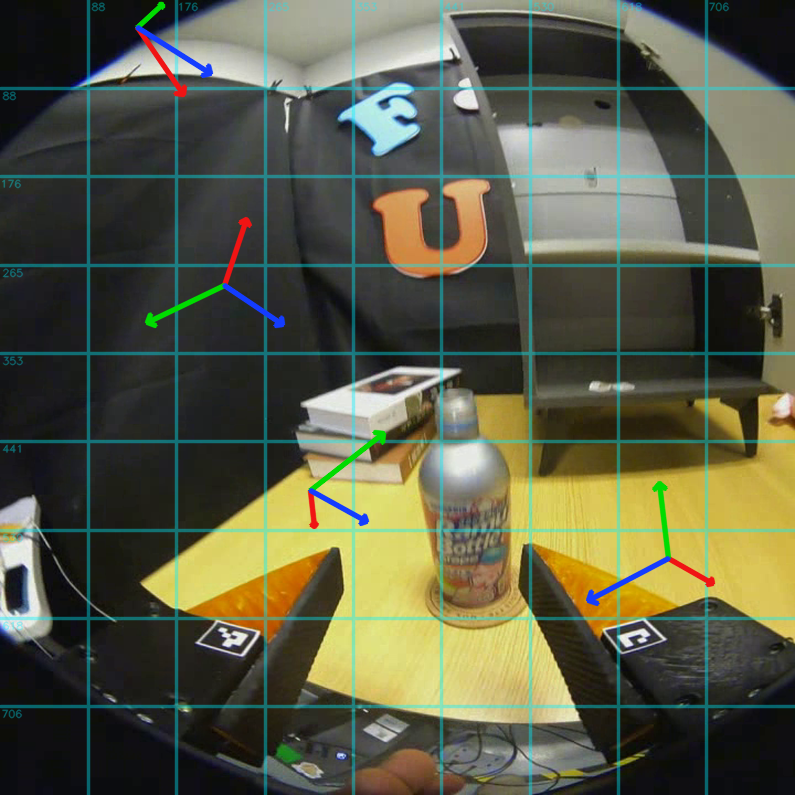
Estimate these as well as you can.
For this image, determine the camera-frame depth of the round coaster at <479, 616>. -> 9.6 inches.
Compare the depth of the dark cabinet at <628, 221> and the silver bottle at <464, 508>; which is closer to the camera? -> The silver bottle.
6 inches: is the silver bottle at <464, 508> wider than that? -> No.
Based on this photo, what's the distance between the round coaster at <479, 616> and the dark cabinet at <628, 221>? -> 29.5 inches.
